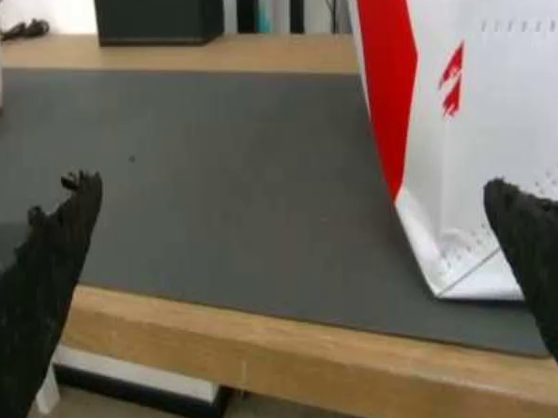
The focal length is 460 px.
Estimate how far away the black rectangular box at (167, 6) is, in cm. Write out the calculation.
Physical size ≈ 22.6 cm
Edge pixels: (95, 10), (223, 3)
Size in the image = √((223 − 95)² + (10 − 3)²) = 128 px
Distance from the camera = focal length × physical size ÷ size in the image = 460 × 22.6 ÷ 128 = 81.2 cm
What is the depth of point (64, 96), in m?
0.562
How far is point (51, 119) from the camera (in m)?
0.499
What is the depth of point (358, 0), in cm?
24.6
